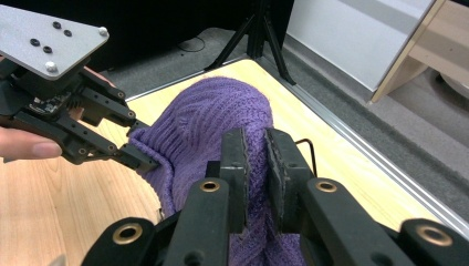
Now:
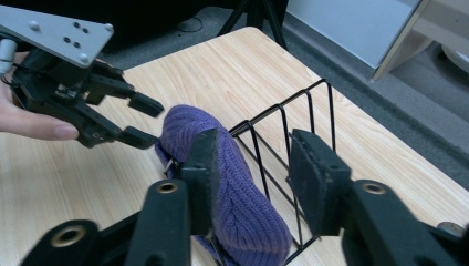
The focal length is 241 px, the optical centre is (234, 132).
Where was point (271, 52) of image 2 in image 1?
[267, 86]
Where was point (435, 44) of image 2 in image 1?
[432, 69]
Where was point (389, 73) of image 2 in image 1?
[388, 95]
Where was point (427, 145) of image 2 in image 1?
[425, 170]
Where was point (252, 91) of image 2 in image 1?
hidden
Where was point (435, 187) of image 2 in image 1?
hidden
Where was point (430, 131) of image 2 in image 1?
[429, 155]
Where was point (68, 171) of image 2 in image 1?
[64, 207]
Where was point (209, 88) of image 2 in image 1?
hidden
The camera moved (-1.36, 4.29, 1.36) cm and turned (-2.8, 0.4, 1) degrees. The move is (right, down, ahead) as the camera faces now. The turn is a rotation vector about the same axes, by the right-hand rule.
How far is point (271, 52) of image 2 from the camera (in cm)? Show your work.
Same point in image 1: (267, 86)
Lens distortion: small
With the camera's turn undone = (267, 86) rotated by (2.8, -0.4, -1) degrees = (265, 73)
Parallax in y = 73 - 52 = 21 px
Pixels from centre = 73 - 132 = -59 px
Depth = (focal length * move down - pixels from centre * move ahead) / parallax = (241 * 4.29 - (-59) * 1.36) / 21 = (1033.89 - (-80.24)) / 21 = 1114.13 / 21 = 53.1 cm
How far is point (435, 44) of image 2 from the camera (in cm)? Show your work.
Same point in image 1: (432, 69)
Lens distortion: small
With the camera's turn undone = (432, 69) rotated by (2.8, -0.4, -1) degrees = (431, 53)
Parallax in y = 53 - 44 = 9 px, too small to triangulate
Depth by eye ≈ 158.0 cm
